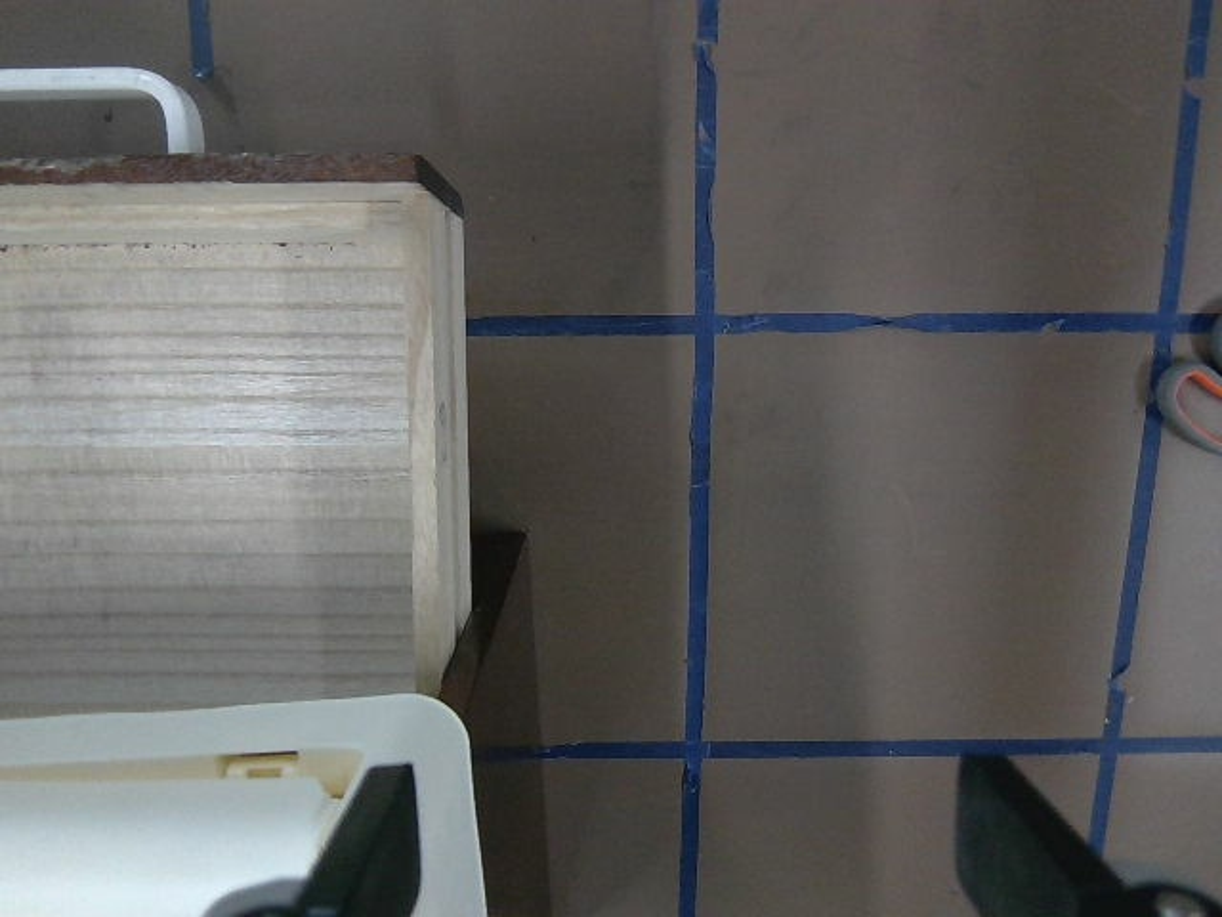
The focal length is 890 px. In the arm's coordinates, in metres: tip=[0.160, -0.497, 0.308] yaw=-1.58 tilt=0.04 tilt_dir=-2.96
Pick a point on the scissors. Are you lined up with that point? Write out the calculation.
Scissors: at (1180, 373)
Going straight down, the gripper lands at: (634, 481)
Offset right in the picture: about 0.280 m
Offset up in the picture: about 0.050 m
Picture right, in the arm's axes = (cos(yaw), sin(yaw)) = (cos(-1.58), sin(-1.58)) = (-0.009, -1.000)
Picture up, in the arm's axes = (-sin(yaw), cos(yaw)) = (1.000, -0.009)
Move = offset right * picture right + offset up * picture up = 0.280 * (-0.009, -1.000) + 0.050 * (1.000, -0.009) = (0.047, -0.280) m
New position = tip + move = (0.160, -0.497) + (0.047, -0.280) = (0.207, -0.777) m
Length of the move = sqrt(0.047^2 + (-0.280)^2) = 0.284 m
Lined up (within 0.02 m)? 0.284 >= 0.02, so no
